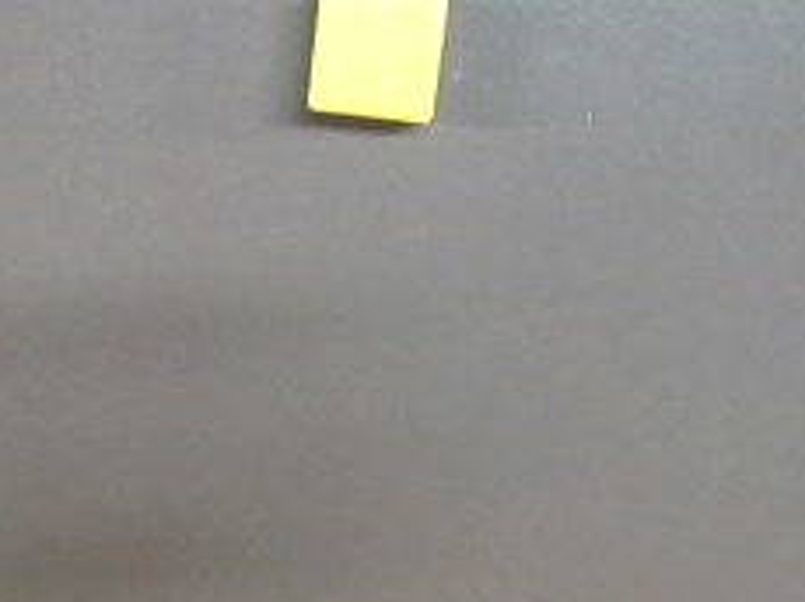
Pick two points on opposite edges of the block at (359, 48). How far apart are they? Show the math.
Real size ≈ 4.9 cm
Edges: (313, 43), (438, 59)
Size in the image = √((438 − 313)² + (59 − 43)²) = 126 px
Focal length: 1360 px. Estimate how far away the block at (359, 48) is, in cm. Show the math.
Depth = focal length × real size / size in the image = 1360 × 4.9 / 126 = 52.9 cm
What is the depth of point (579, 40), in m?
0.570
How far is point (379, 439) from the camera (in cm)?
61.7
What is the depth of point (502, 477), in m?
0.619
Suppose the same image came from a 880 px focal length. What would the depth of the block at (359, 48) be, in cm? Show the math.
Depth = focal length × real size / size in the image = 880 × 4.9 / 126 = 34.2 cm
